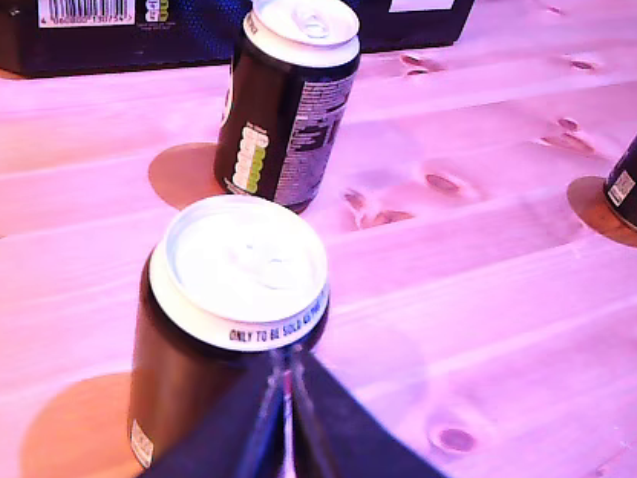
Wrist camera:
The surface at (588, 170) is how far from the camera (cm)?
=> I'd say 49.1 cm.
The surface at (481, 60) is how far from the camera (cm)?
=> I'd say 55.3 cm.
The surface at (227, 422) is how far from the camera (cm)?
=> I'd say 10.0 cm.
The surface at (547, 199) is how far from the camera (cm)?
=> I'd say 45.7 cm.
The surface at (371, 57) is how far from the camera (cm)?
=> I'd say 51.4 cm.
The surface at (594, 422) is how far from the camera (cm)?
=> I'd say 34.9 cm.
